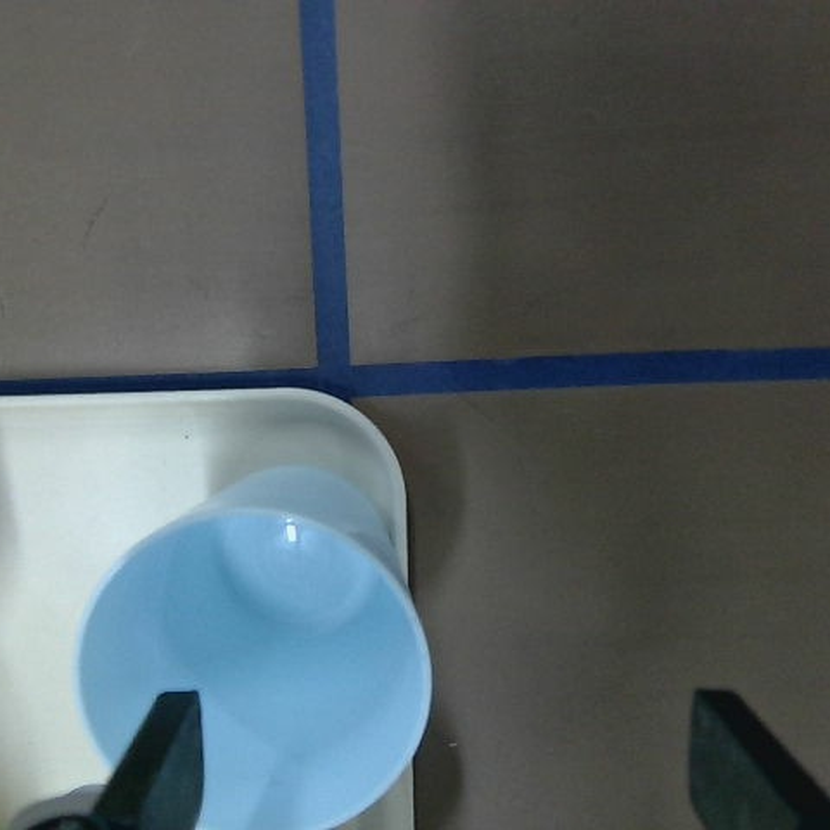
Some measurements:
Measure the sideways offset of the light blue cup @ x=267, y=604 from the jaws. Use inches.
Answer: 2.1 left
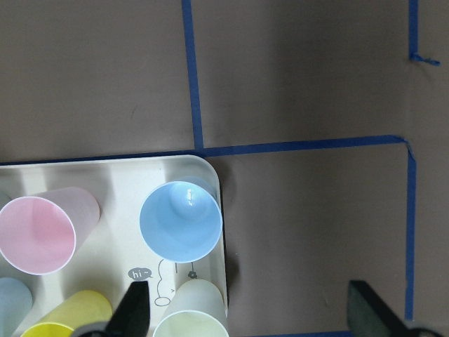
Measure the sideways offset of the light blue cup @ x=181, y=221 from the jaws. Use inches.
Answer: 2.6 left
